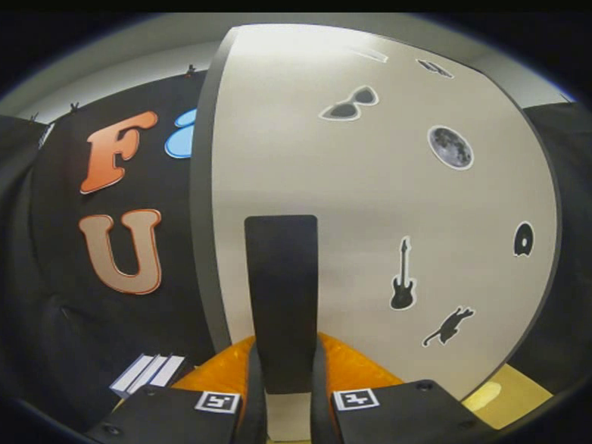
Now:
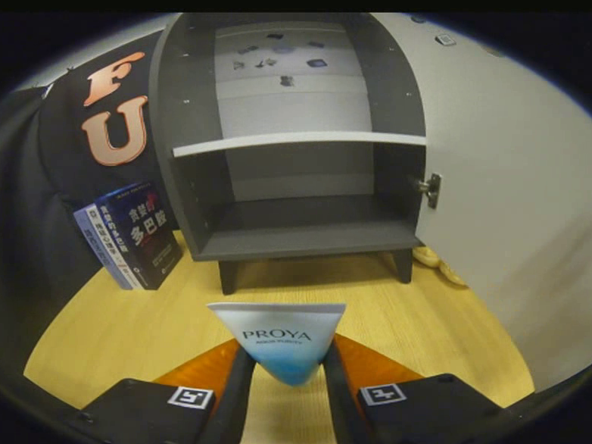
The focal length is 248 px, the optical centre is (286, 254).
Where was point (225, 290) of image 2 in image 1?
hidden
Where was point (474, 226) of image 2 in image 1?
hidden
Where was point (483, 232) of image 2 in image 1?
hidden
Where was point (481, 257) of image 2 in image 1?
hidden
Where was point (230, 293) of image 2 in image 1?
hidden
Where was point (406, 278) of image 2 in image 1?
hidden
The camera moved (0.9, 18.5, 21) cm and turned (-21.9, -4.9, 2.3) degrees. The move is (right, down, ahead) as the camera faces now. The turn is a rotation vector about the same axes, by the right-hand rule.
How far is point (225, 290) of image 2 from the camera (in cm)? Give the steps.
Same point in image 1: hidden, so can't triangulate
Depth by eye ≈ 51.6 cm
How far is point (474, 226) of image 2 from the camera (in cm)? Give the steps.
Same point in image 1: hidden, so can't triangulate
Depth by eye ≈ 26.3 cm
